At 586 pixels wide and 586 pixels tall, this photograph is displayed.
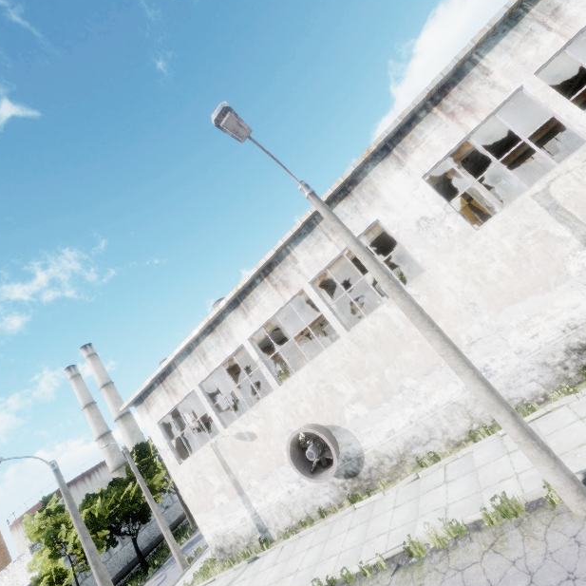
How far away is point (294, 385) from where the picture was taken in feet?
43.8

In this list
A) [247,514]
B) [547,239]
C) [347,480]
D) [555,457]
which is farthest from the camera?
[247,514]

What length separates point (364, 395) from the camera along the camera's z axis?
39.5ft

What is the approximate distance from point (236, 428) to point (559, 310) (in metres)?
13.6

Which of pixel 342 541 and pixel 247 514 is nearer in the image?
pixel 342 541

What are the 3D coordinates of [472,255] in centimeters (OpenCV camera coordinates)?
(601, -127, 1024)

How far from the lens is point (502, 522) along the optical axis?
676 centimetres

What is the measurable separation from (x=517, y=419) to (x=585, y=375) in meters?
4.92

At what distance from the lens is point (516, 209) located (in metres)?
9.67

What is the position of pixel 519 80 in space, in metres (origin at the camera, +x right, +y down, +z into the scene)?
(7.02, -6.61, 9.47)

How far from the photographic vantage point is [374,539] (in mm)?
9291

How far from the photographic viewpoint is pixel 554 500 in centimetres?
630

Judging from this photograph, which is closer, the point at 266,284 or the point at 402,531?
the point at 402,531

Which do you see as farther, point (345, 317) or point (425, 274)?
point (345, 317)

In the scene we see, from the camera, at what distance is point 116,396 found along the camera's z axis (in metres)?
52.1

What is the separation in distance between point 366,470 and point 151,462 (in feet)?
90.1

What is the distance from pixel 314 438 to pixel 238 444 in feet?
13.3

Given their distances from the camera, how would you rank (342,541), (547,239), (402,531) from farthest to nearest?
(342,541)
(547,239)
(402,531)

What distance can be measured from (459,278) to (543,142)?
2202 centimetres

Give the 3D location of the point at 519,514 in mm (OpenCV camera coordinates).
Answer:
(4871, 4748, 6616)

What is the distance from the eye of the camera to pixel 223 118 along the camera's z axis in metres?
6.17

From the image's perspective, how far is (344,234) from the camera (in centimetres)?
745

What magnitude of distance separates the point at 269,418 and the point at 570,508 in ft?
34.3
